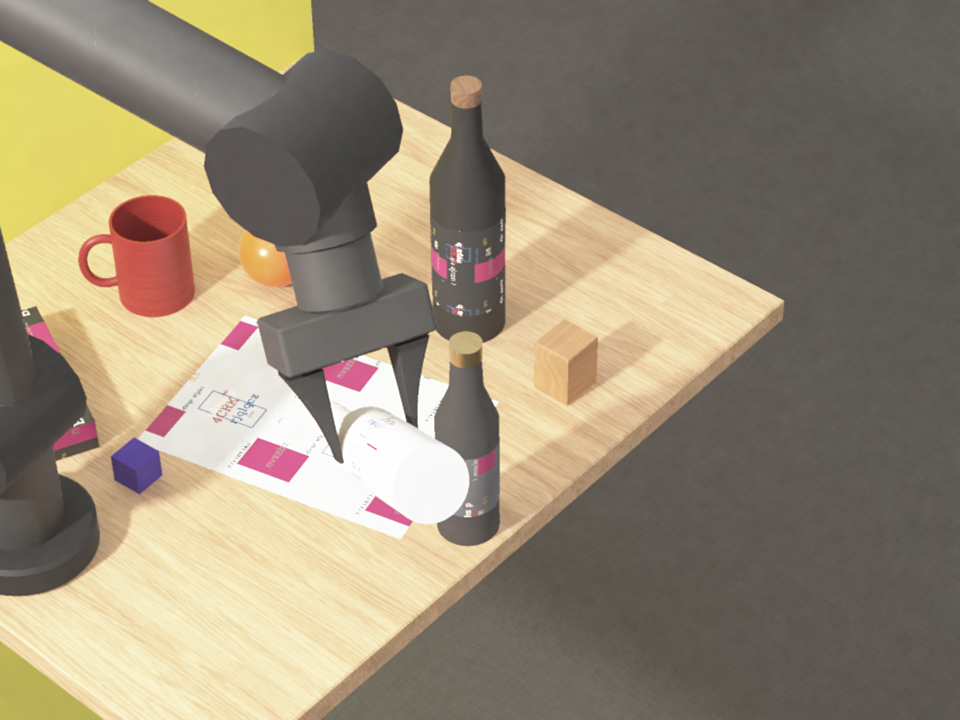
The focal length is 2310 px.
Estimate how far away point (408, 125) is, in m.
2.663
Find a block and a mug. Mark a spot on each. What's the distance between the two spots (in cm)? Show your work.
Block: at (136, 465), depth ≈ 220.9 cm
Mug: at (147, 256), depth ≈ 236.1 cm
Offset across the image ≈ 20.7 cm
Depth offset = 236.1 - 220.9 = 15.2 cm
Distance = √(offset across the image² + depth offset²) = √(20.7² + 15.2²) = 25.7 cm
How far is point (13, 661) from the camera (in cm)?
286.0
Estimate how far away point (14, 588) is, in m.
2.117
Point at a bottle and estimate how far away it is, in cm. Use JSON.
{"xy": [473, 440], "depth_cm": 208.0}
